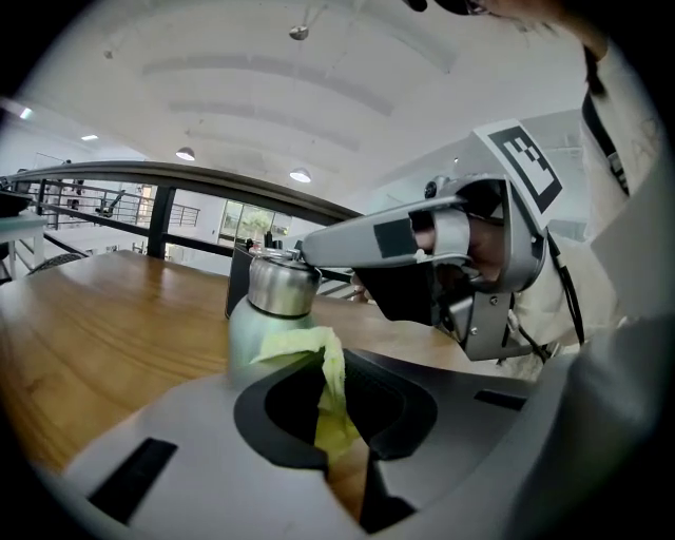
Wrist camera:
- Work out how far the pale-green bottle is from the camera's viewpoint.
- Somewhere near 10.1 cm.
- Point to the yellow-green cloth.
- column 329, row 363
